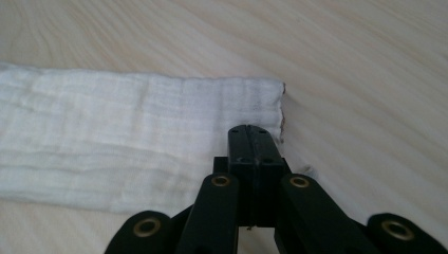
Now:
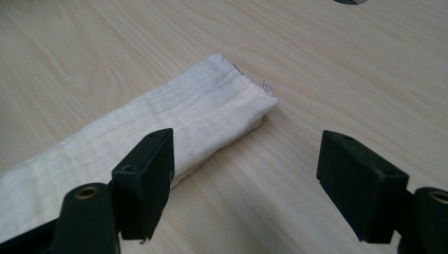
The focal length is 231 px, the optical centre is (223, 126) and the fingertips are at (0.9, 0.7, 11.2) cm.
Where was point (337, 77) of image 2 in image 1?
[339, 36]
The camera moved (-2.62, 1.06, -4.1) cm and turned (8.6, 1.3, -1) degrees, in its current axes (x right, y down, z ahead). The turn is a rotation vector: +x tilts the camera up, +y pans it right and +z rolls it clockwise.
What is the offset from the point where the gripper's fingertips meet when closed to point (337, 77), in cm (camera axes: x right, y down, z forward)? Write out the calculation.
Same point in image 1: (339, 36)
Lens distortion: small
With the camera's turn undone = (339, 36) rotated by (-8.6, -1.3, 1) degrees = (329, 77)
Shift in x = 329 − 337 = -8 px, too small to triangulate
Estimated depth ≈ 19.4 cm
Right of the camera ≈ 9.7 cm
Down from the camera ≈ -4.2 cm
Offset = (right, down, depth) − fingertips = (9.7, -4.2, 19.4) − (0.9, 0.7, 11.2) = (8.8, -4.9, 8.2) cm
Between the fingers? no
